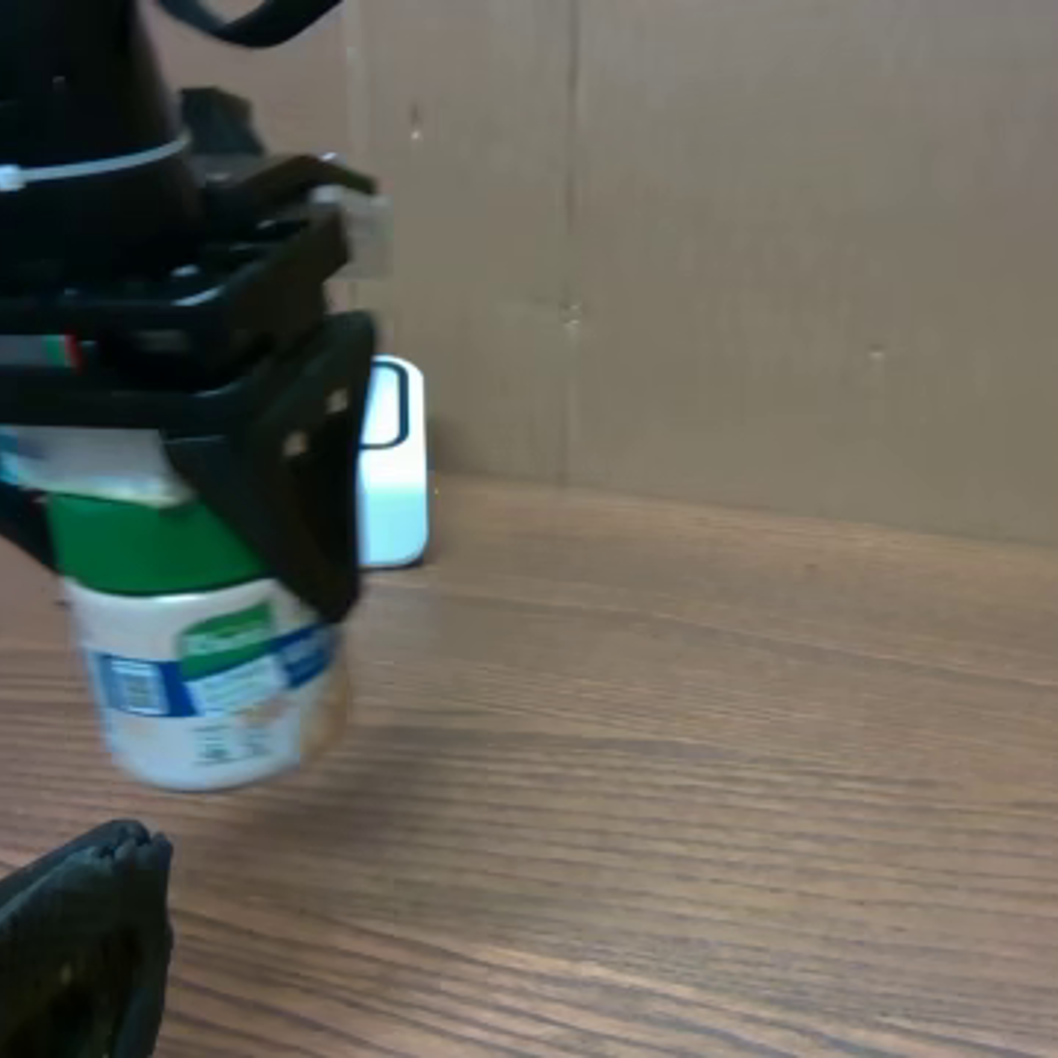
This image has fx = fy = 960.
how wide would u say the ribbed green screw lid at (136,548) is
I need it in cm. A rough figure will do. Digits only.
2

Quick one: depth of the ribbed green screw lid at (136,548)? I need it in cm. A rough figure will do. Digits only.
22

